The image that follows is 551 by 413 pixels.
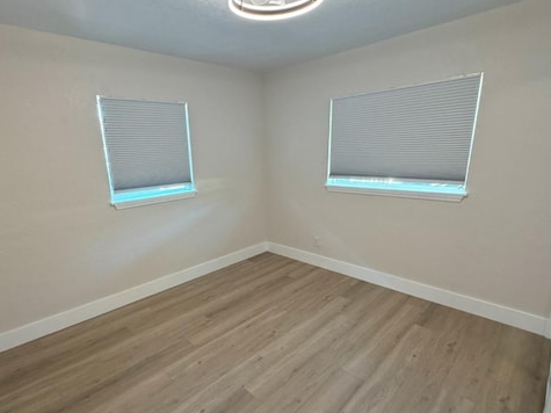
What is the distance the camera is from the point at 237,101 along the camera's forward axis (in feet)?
11.6

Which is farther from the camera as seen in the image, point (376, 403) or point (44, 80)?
point (44, 80)

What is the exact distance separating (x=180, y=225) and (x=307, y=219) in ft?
5.09

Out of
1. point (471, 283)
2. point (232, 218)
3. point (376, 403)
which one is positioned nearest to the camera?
point (376, 403)

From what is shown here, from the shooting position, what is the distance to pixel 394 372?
197cm

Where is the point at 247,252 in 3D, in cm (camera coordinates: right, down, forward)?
(-40, 63, 393)

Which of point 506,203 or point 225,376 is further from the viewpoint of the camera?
point 506,203

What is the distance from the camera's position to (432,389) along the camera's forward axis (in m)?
1.85

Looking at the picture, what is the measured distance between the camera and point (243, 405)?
166 cm

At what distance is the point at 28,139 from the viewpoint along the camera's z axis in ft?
6.75

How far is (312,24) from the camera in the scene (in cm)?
236

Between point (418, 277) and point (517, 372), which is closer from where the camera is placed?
point (517, 372)

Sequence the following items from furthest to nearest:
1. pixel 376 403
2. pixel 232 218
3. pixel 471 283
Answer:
pixel 232 218, pixel 471 283, pixel 376 403

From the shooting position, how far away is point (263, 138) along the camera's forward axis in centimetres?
392

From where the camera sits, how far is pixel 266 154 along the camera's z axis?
3.96 meters

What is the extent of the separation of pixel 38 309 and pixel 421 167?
3.52 m

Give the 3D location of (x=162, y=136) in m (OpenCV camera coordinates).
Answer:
(-1.15, -0.70, 2.91)

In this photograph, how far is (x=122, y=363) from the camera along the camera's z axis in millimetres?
1951

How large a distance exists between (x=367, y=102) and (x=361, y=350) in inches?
89.4

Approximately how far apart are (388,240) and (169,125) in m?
2.49

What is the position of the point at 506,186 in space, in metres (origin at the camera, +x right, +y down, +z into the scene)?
(1.71, -0.14, 2.45)

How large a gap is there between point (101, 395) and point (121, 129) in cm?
212

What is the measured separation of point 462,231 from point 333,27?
1966mm
